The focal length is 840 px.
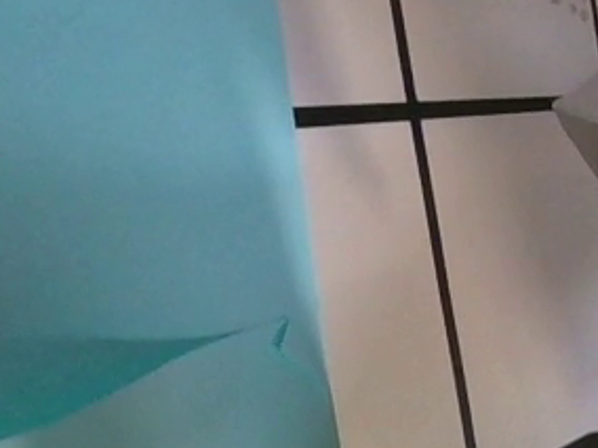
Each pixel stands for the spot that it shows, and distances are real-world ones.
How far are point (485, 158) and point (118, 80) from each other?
0.100m

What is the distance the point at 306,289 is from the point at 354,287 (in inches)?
0.52

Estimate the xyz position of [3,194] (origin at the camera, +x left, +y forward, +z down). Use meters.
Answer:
(0.039, 0.112, -0.004)

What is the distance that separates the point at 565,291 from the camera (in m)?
0.217

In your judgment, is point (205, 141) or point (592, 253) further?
point (592, 253)

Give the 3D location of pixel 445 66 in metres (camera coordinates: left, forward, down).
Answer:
(-0.033, 0.189, -0.036)

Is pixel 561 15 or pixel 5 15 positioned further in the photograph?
pixel 561 15

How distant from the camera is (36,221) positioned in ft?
0.376

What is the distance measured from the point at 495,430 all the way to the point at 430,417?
0.025 meters

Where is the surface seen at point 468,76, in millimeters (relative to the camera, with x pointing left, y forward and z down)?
(-40, 195, -34)

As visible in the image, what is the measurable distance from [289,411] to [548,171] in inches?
4.35

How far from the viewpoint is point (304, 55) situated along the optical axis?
156 millimetres

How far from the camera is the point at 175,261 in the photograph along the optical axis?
130mm

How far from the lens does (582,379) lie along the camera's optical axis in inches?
8.59

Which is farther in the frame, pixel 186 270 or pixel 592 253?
pixel 592 253

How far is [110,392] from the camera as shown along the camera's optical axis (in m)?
0.119

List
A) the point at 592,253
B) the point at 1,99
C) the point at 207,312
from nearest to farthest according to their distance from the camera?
the point at 1,99
the point at 207,312
the point at 592,253

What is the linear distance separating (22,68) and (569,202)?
0.156 meters

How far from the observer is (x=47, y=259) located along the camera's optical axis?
0.377 feet

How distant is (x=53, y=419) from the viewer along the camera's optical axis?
0.369 ft

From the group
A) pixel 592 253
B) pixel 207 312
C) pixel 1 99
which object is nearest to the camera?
pixel 1 99

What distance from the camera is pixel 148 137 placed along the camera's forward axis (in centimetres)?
12.9

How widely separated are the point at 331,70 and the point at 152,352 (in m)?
0.067
